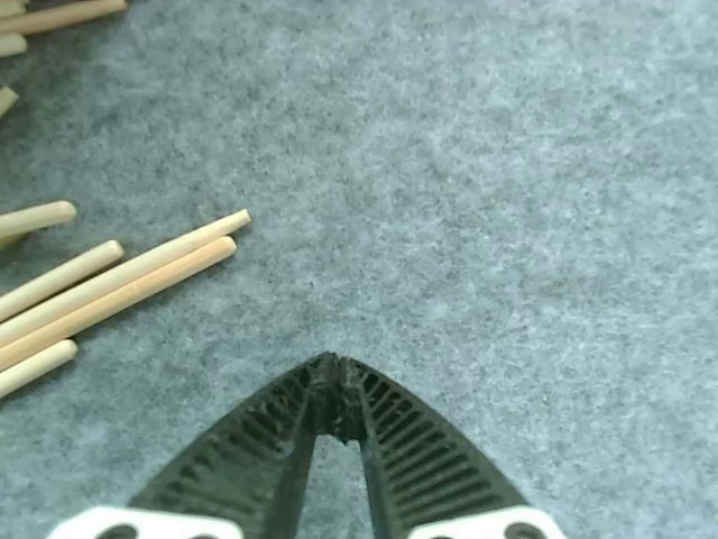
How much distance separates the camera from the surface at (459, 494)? The surface at (459, 494) appears at a camera distance of 3 in.
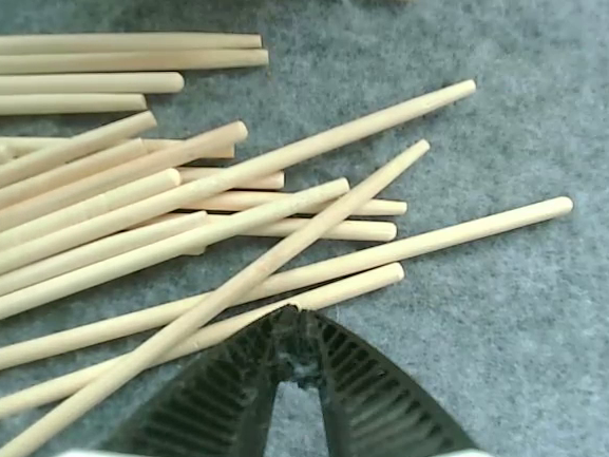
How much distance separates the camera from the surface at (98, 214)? The surface at (98, 214) appears at a camera distance of 5 in.
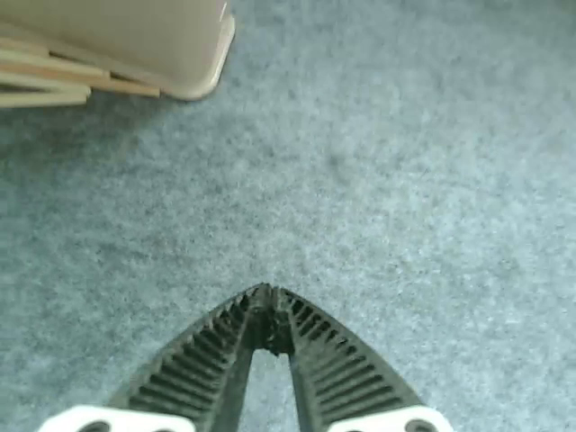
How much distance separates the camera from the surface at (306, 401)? The surface at (306, 401) appears at a camera distance of 3 in.
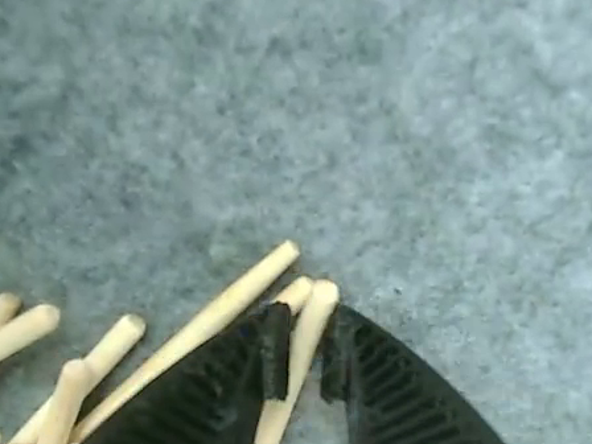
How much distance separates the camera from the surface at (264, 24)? The surface at (264, 24) appears at a camera distance of 4 in.
